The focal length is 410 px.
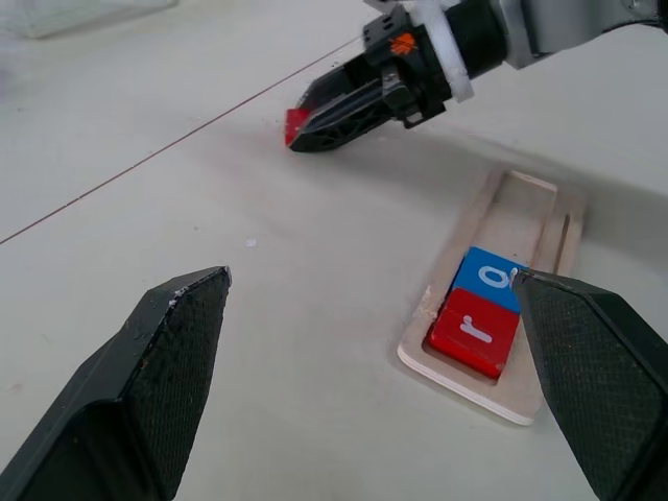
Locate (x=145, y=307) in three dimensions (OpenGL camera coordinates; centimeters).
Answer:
(-3.3, -1.0, -7.2)

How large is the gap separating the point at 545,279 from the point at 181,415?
76mm

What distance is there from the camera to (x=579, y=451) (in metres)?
0.07

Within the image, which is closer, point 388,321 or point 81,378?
point 81,378

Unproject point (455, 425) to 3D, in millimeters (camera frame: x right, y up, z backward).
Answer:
(44, -62, -148)

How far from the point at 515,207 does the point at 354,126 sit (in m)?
0.10

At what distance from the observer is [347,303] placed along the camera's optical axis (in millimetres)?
179

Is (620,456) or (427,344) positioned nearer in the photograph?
(620,456)

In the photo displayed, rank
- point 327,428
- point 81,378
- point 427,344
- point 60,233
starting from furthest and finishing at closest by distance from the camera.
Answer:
point 60,233 → point 427,344 → point 327,428 → point 81,378

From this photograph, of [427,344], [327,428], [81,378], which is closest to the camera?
[81,378]

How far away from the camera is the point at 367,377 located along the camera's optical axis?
0.16 metres

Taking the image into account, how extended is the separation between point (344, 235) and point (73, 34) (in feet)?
1.05

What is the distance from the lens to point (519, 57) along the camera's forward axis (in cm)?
22.3

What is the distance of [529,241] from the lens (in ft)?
0.70

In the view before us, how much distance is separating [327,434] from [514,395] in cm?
7.2

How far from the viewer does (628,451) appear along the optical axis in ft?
0.20

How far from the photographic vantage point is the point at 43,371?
0.474ft

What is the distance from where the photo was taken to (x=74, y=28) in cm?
34.6

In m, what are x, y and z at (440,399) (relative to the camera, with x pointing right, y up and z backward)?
(0.040, -0.055, -0.154)

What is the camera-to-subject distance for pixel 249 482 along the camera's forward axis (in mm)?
120

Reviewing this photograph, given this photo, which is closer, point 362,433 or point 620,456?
point 620,456

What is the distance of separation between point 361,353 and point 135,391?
113 millimetres

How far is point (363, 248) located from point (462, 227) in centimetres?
5.6
